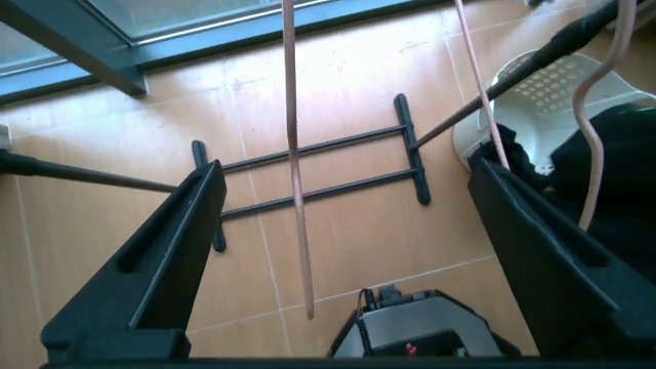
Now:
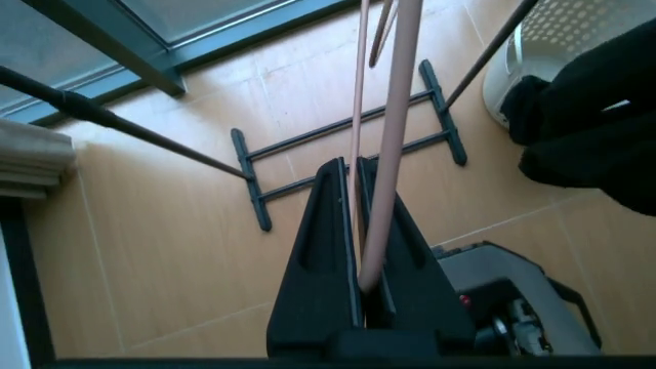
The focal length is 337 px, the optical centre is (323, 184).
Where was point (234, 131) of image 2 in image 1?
[195, 143]
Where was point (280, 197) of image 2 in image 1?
[237, 218]
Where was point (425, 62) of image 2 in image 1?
[401, 95]
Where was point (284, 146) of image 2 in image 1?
[247, 164]
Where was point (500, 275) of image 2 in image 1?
[447, 327]
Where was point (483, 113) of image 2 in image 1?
[452, 155]
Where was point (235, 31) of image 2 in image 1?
[207, 36]
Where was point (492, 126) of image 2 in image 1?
[459, 170]
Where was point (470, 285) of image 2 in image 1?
[418, 335]
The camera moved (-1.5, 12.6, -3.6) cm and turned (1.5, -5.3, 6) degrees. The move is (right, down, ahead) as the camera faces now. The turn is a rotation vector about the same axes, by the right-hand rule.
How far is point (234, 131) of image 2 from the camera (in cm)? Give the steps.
Match in image 1: (195, 143)
Lens distortion: small
With the camera's turn undone = (195, 143) rotated by (-1.5, 5.3, -6) degrees = (227, 165)
Parallax in y = 165 - 131 = 34 px
Pixels from centre = 165 - 184 = -19 px
Depth = (focal length * move down - pixels from centre * move ahead) / parallax = (337 * 12.6 - (-19) * (-3.6)) / 34 = (4246.2 - 68.4) / 34 = 4177.8 / 34 = 122.9 cm
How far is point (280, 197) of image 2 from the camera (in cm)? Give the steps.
Match in image 1: (237, 218)
Lens distortion: small
With the camera's turn undone = (237, 218) rotated by (-1.5, 5.3, -6) degrees = (274, 233)
Parallax in y = 233 - 197 = 36 px
Pixels from centre = 233 - 184 = 49 px
Depth = (focal length * move down - pixels from centre * move ahead) / parallax = (337 * 12.6 - 49 * (-3.6)) / 36 = (4246.2 - (-176.4)) / 36 = 4422.6 / 36 = 122.9 cm
